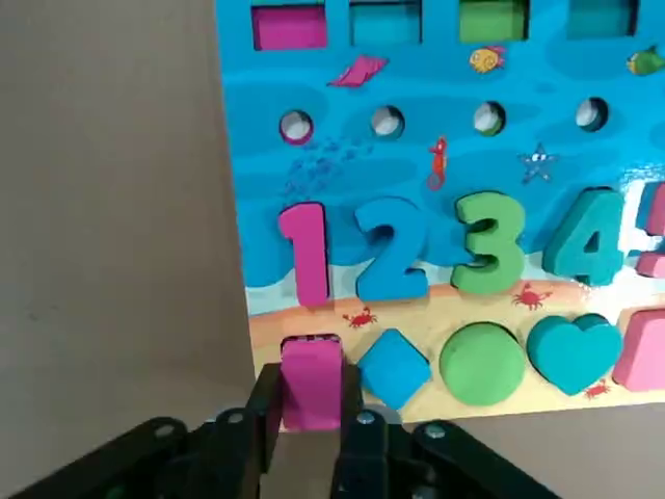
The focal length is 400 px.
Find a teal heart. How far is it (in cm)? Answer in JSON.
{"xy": [572, 352], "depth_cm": 16.6}
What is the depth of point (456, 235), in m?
0.156
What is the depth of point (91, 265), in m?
0.159
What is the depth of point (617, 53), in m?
0.142
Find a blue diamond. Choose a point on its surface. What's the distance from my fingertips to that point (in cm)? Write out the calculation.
Where the fingertips would meet: pixel (313, 386), depth ≈ 15.6 cm
Blue diamond: pixel (394, 366), depth ≈ 16.5 cm
Ahead = object depth − fingertip depth = 16.5 − 15.6 = 0.9 cm
Right of the fingertips ≈ 3.3 cm
Down from the fingertips ≈ -0.5 cm
Straight-line distance = √(ahead² + right² + down²) = √(0.9² + 3.3² + (-0.5)²) = 3.5 cm
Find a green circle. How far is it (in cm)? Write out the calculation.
Location: (480, 362)
Edges: (452, 394), (512, 333)
Size in pixels = √((512 − 452)² + (394 − 333)²) = 86 px
Actual size ≈ 3.5 cm
Distance from the camera = focal length × actual size ÷ size in pixels = 400 × 3.5 ÷ 86 = 16.3 cm
